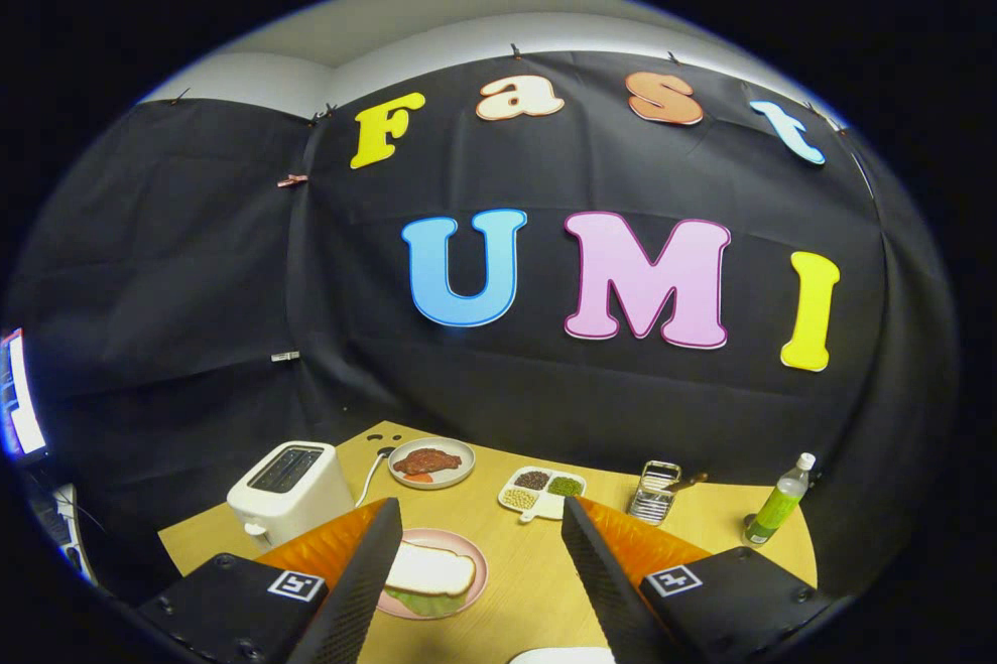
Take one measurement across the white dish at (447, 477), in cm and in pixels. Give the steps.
Physical size ~ 20.0 cm
Edges: (387, 463), (473, 463)
Size in the image = 473 - 387 = 86 px
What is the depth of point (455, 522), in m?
0.551
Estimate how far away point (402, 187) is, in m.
0.771
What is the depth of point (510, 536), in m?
0.507
